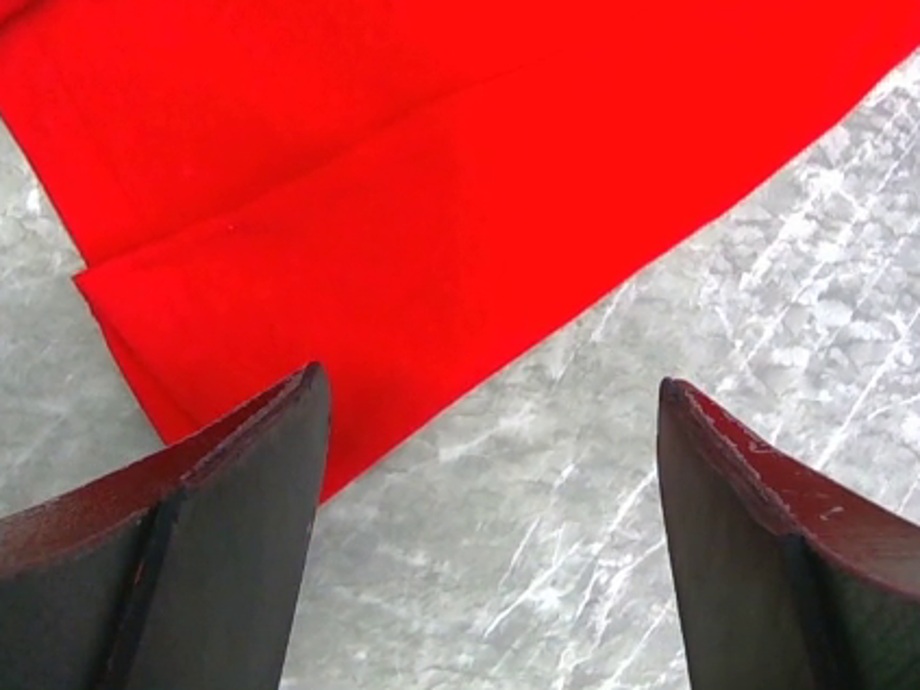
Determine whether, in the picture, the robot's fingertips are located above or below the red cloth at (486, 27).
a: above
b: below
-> b
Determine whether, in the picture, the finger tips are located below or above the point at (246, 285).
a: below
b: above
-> a
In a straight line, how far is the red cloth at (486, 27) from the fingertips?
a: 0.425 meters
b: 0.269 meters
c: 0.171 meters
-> c
